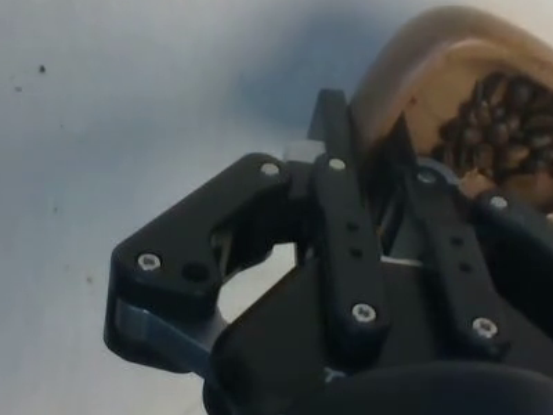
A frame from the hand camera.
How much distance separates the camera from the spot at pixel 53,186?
31.8 centimetres.
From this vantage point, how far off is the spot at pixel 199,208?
17.9 centimetres.
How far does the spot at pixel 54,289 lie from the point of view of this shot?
34.9 centimetres.
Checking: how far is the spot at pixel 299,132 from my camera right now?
31.9 centimetres.
